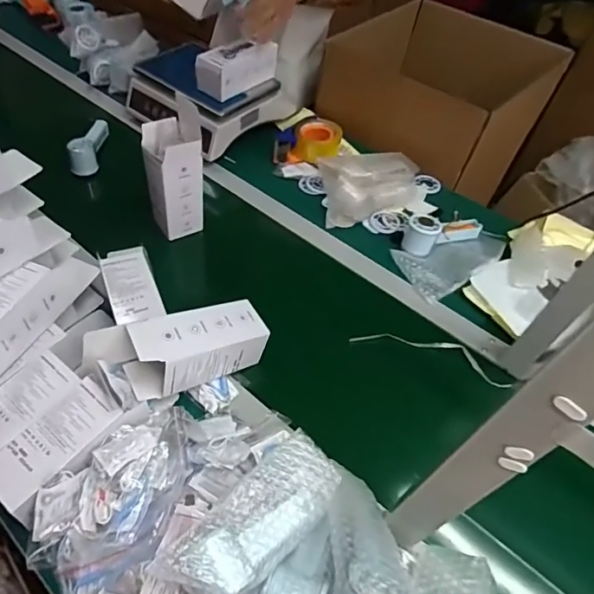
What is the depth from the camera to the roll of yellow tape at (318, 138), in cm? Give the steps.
Edge pixels: (289, 151), (338, 151)
Real size across the line of sight ≈ 10.9 cm
Size in the image = 338 - 289 = 49 px
Focal length ≈ 480 px
Depth = focal length × real size / size in the image = 480 × 10.9 / 49 = 106.8 cm
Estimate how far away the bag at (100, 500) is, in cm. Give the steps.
Edge pixels: (172, 406), (86, 593)
Real size across the line of sight ≈ 24.8 cm
Size in the image = √((172 - 86)² + (593 - 406)²) = 206 px
Depth = focal length × real size / size in the image = 480 × 24.8 / 206 = 57.8 cm
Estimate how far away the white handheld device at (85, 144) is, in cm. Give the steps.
Edge pixels: (97, 119), (81, 177)
Real size across the line of sight ≈ 12.8 cm
Size in the image = √((97 - 81)² + (177 - 119)²) = 60 px
Depth = focal length × real size / size in the image = 480 × 12.8 / 60 = 102.4 cm
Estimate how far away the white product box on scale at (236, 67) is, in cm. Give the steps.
Edge pixels: (196, 84), (277, 46)
Real size across the line of sight ≈ 18.6 cm
Size in the image = √((277 - 196)² + (84 - 46)²) = 89 px
Depth = focal length × real size / size in the image = 480 × 18.6 / 89 = 100.3 cm
